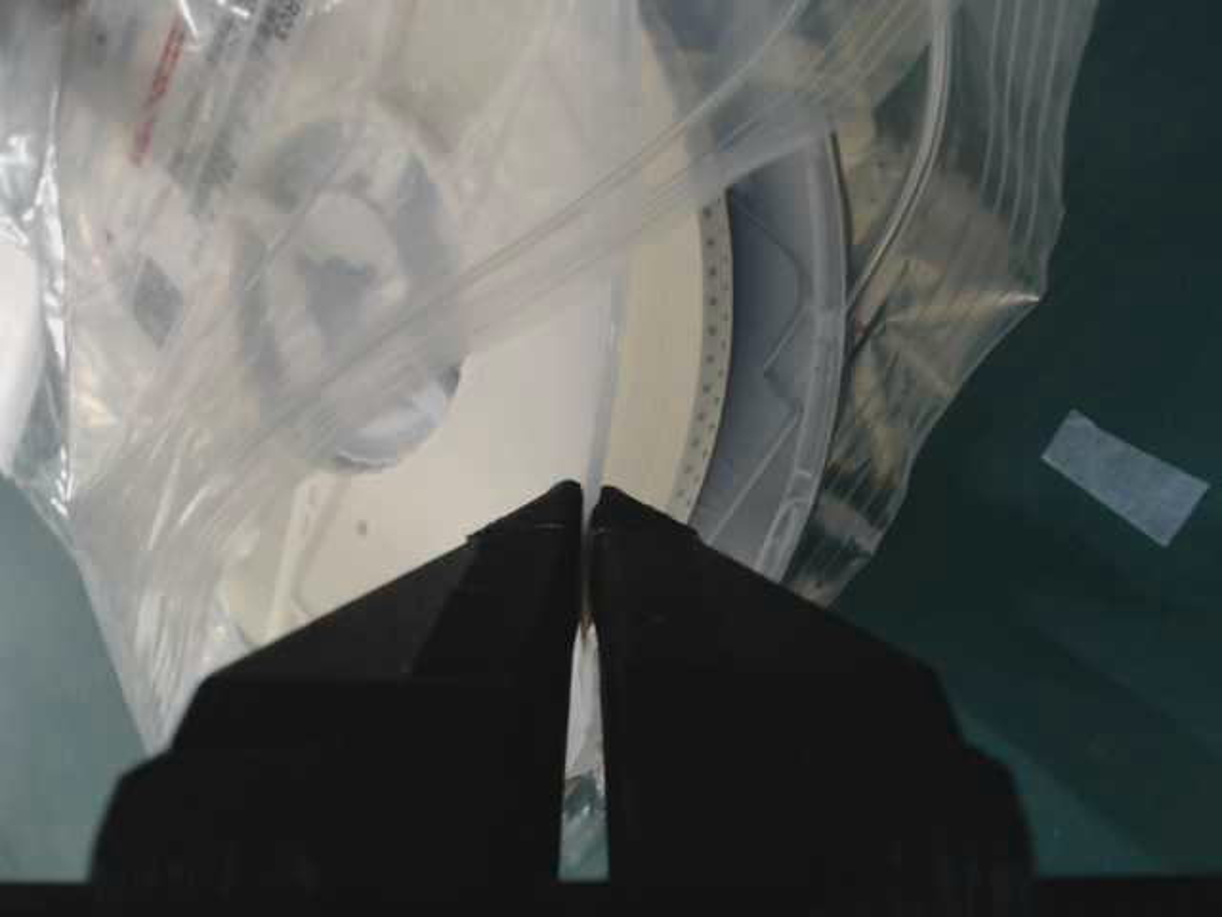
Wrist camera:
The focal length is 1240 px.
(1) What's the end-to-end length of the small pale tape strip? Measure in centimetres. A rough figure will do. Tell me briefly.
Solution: around 2 centimeters
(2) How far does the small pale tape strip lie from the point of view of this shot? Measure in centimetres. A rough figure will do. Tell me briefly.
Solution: 15 centimeters or so.
